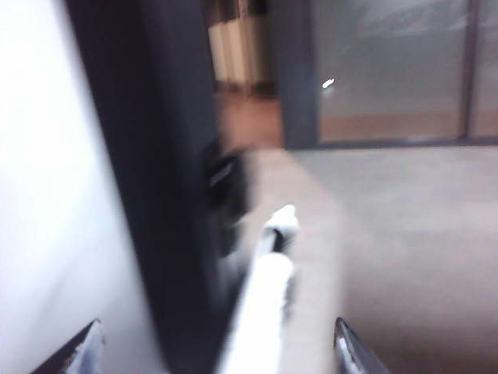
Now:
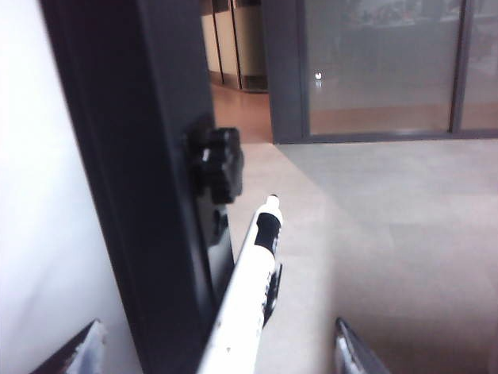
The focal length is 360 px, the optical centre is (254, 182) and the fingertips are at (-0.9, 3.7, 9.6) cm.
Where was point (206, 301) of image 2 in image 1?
[218, 306]
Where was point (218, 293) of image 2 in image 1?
[229, 299]
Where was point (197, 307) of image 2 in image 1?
[209, 312]
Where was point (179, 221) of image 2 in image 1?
[191, 237]
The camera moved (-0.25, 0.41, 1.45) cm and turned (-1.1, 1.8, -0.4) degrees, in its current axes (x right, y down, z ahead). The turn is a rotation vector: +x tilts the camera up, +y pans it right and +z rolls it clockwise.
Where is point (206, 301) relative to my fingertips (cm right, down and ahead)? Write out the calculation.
Match in image 1: (218, 306)
Lens distortion: small
Corrected for the turn = (218, 306) rotated by (1.1, -1.8, 0.4) degrees = (206, 298)
Shift in y = 298 - 301 = -3 px, too small to triangulate
Estimated depth: about 12.7 cm
Right of the camera = (x - centre x) * depth / focal length = (206 - 254) * 12.7 / 360 = -1.7 cm
Down from the camera = (y - centre y) * depth / focal length = (301 - 182) * 12.7 / 360 = 4.2 cm
From the fingertips = (right, down, depth) - fingertips = (-1.7, 4.2, 12.7) - (-0.9, 3.7, 9.6) = (-0.8, 0.5, 3.1) cm
Between the fingers? no
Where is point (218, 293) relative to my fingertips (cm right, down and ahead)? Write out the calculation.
Match in image 1: (229, 299)
Lens distortion: small
Corrected for the turn = (229, 299) rotated by (1.1, -1.8, 0.4) degrees = (217, 291)
Shift in y = 291 - 293 = -2 px, too small to triangulate
Estimated depth: about 13.6 cm
Right of the camera = (x - centre x) * depth / focal length = (218 - 254) * 13.6 / 360 = -1.4 cm
Down from the camera = (y - centre y) * depth / focal length = (293 - 182) * 13.6 / 360 = 4.2 cm
From the fingertips = (right, down, depth) - fingertips = (-1.4, 4.2, 13.6) - (-0.9, 3.7, 9.6) = (-0.5, 0.5, 4.0) cm
Between the fingers? no
